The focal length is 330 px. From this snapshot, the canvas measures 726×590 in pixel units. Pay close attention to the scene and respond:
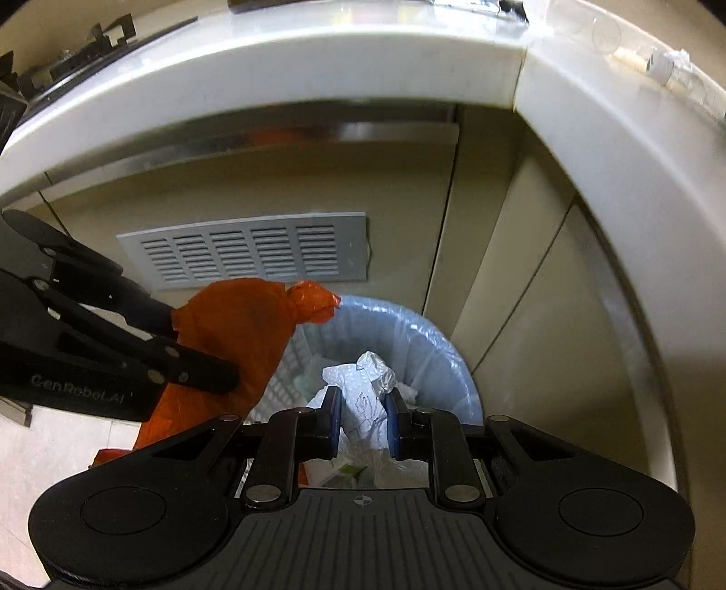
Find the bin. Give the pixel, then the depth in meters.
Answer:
[435, 345], 0.298 meters

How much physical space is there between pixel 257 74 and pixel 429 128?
0.11 meters

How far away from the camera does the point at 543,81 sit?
0.361 feet

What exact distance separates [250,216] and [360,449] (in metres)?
0.19

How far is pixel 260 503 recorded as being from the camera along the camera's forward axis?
5.1cm

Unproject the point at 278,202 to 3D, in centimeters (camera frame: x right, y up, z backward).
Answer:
(-5.9, 8.0, -23.2)

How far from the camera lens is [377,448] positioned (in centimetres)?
11.9

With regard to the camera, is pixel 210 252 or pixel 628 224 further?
pixel 210 252

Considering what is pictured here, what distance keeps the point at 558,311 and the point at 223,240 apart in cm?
25.0

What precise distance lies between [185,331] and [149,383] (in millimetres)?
69

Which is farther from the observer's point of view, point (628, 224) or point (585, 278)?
point (585, 278)

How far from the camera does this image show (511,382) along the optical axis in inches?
8.99

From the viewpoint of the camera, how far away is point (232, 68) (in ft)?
0.42

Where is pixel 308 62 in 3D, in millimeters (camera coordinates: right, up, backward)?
(-25, 120, -130)

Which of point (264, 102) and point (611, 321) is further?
point (264, 102)

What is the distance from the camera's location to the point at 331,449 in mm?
92

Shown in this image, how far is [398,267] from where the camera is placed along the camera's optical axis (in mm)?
295

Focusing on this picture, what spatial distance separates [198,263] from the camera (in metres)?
0.28

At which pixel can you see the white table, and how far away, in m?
(281, 58), 0.126 m
